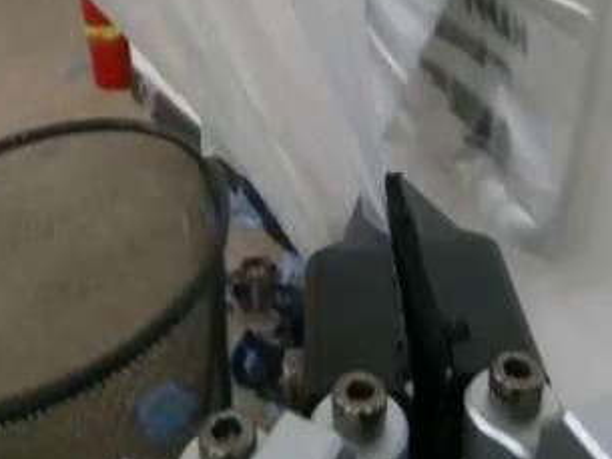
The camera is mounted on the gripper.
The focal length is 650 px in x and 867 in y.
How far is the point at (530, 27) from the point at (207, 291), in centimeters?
About 25.0 centimeters
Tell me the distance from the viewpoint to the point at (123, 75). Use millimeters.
About 1198 millimeters
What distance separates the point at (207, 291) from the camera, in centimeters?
About 35.4 centimeters
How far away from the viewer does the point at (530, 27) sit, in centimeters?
About 42.7 centimeters
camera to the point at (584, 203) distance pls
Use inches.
About 17.0 inches
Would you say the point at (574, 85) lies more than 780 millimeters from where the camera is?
No
